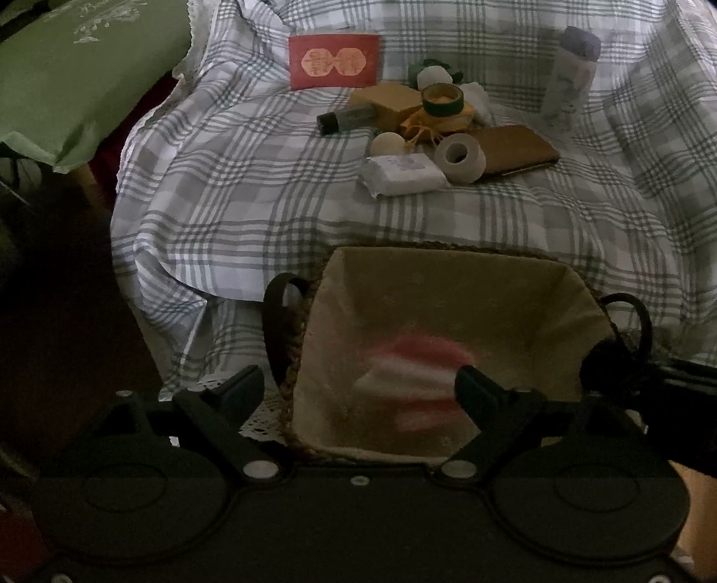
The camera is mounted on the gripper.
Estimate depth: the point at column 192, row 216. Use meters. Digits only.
0.300

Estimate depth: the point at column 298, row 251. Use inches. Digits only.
11.1

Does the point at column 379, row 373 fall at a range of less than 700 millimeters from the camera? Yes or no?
yes

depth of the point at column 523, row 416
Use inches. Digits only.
3.1

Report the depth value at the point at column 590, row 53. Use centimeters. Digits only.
28.3

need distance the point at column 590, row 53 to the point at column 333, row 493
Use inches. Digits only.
21.0

